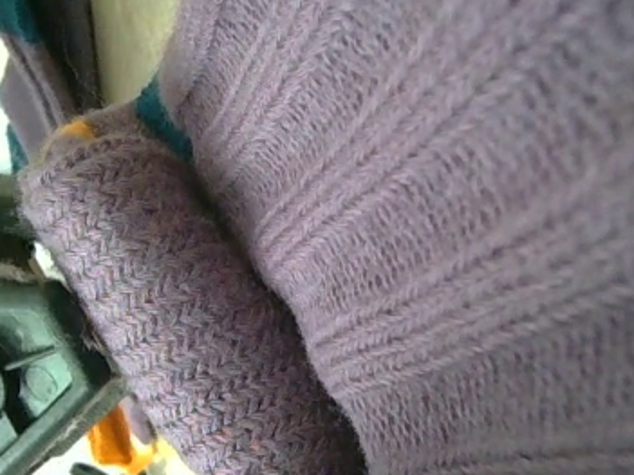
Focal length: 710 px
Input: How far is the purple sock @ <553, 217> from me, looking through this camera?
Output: Estimated at 0.044 meters.
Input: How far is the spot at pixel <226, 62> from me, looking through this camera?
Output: Estimated at 0.075 meters.
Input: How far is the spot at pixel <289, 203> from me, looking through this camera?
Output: Estimated at 0.070 meters.
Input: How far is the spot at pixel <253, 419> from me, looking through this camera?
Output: Estimated at 0.076 meters.
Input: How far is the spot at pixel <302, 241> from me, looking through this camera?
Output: Estimated at 0.070 meters.
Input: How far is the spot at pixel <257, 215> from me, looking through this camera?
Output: Estimated at 0.077 meters.
